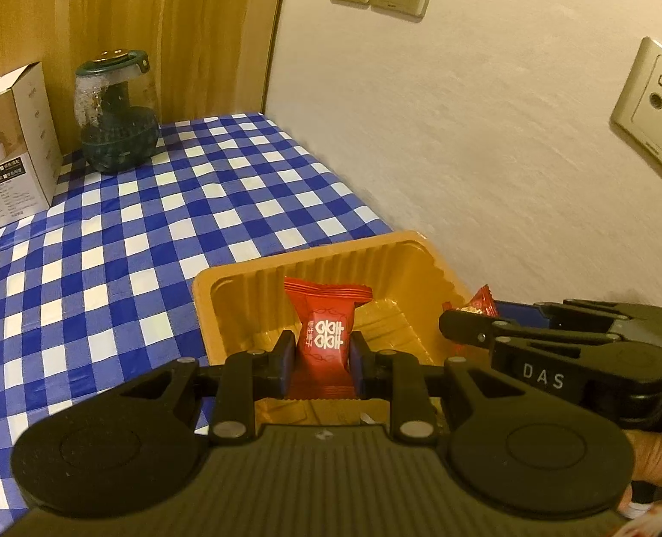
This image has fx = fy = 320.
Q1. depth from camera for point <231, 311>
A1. That's 236 millimeters.

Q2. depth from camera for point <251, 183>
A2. That's 408 millimeters.

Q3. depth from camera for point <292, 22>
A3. That's 412 millimeters.

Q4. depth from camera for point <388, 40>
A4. That's 299 millimeters.

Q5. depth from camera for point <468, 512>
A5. That's 37 millimeters.

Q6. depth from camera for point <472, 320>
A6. That's 173 millimeters.

